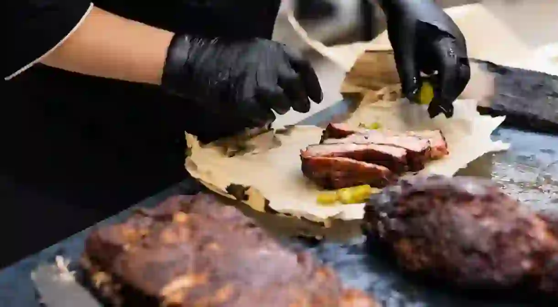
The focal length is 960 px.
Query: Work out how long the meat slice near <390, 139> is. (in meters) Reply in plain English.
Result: It comes to about 0.151 metres.
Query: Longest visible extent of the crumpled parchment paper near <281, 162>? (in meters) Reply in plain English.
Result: Maybe 0.391 metres.
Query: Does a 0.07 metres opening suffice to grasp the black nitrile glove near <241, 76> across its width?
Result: no
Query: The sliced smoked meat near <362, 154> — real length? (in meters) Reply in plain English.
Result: It's about 0.117 metres long.
